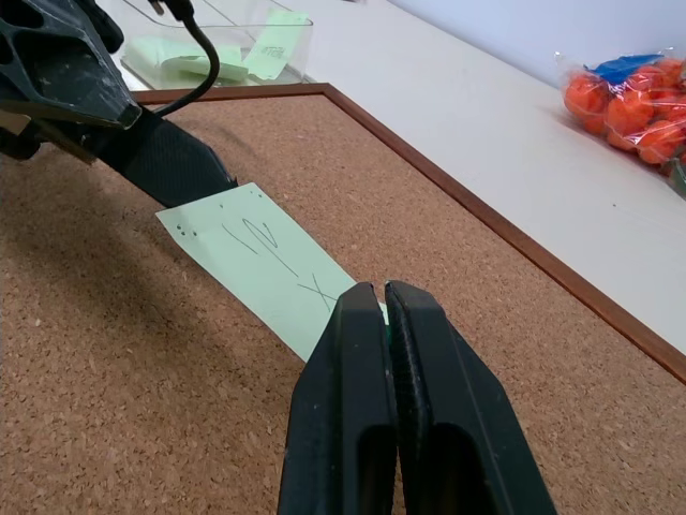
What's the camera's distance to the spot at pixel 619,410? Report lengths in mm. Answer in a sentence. Along the camera's viewing axis, the spot at pixel 619,410 is 180mm out.
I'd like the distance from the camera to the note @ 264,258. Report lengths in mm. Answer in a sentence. The note @ 264,258 is at a depth of 197mm.
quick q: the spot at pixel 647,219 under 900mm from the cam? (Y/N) Y.
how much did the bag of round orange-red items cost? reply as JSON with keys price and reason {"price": null, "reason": "can't tell the cost from the photo"}
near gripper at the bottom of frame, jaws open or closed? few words closed, or nearly so
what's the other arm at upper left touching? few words a pale green paper note
